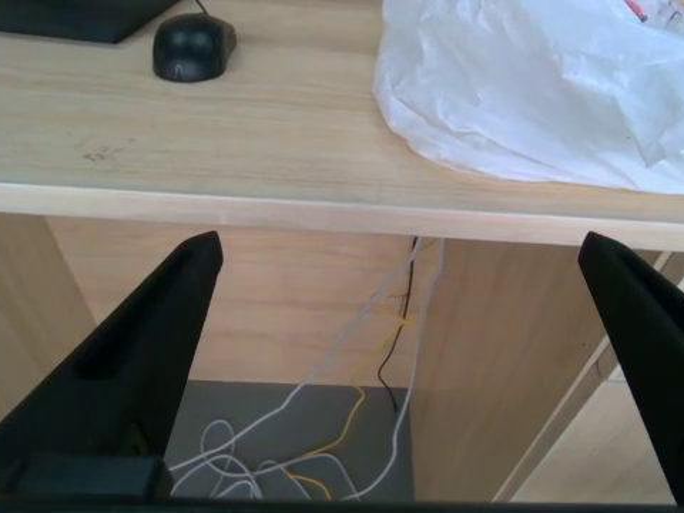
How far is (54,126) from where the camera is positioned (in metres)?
0.289

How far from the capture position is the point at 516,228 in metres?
0.238

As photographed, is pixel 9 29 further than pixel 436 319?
No

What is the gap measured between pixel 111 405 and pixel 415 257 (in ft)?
2.661

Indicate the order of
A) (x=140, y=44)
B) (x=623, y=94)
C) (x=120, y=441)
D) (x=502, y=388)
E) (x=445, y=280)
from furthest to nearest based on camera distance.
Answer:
(x=445, y=280), (x=502, y=388), (x=140, y=44), (x=623, y=94), (x=120, y=441)

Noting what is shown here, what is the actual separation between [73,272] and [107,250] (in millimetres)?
108

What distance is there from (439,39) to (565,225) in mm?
120

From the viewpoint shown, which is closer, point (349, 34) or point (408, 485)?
point (349, 34)

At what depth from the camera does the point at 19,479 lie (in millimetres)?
63

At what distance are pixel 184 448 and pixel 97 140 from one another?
3.229ft

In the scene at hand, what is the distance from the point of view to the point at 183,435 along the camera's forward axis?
1120mm

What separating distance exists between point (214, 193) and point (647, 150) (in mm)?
199

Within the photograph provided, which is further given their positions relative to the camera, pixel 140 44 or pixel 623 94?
pixel 140 44

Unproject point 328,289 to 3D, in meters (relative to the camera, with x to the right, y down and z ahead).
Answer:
(-0.024, 0.069, 0.960)

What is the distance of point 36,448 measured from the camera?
2.70 inches

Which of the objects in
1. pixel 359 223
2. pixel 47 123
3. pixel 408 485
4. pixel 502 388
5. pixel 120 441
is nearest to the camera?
pixel 120 441

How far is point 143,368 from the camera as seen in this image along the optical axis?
85 mm

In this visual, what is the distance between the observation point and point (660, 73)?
0.176 m

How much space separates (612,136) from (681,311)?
5.60 inches

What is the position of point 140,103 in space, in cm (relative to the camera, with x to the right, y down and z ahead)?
(-12.9, -9.9, 31.2)

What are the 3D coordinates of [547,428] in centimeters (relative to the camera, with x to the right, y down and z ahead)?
(19.6, 16.3, 42.9)

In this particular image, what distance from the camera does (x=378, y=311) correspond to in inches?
38.62

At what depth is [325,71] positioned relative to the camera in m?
0.354
